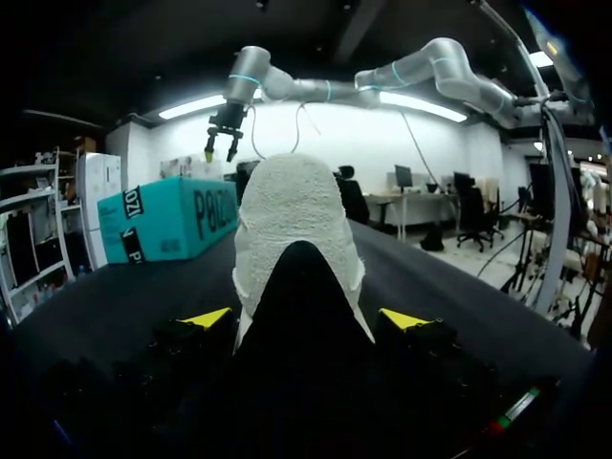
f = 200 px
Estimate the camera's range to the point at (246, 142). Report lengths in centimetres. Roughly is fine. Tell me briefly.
The camera is 289 centimetres from the point at (246, 142).
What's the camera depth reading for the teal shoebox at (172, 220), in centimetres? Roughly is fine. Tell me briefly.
Roughly 31 centimetres.
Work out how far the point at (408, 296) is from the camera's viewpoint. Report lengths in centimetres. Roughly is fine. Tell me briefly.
Roughly 17 centimetres from the viewpoint.
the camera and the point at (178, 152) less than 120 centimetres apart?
No
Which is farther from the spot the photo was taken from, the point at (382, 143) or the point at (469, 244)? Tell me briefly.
The point at (382, 143) sits farther back.
